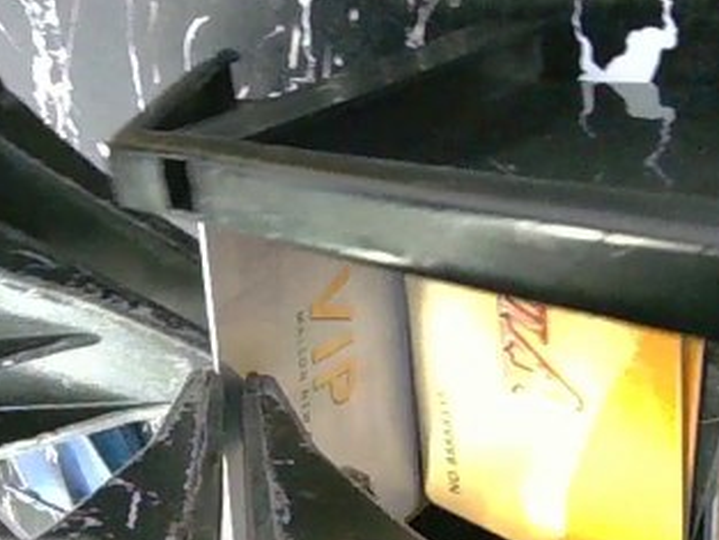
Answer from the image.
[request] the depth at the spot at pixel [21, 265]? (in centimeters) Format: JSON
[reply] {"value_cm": 16.8}
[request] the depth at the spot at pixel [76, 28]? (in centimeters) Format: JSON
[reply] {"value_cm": 25.9}
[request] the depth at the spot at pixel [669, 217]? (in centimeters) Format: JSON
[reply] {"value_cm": 7.0}
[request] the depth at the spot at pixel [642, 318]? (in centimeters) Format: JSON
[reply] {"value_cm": 7.3}
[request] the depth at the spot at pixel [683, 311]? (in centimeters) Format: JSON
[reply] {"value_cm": 7.0}
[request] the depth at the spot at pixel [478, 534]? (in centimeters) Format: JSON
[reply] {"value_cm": 19.6}
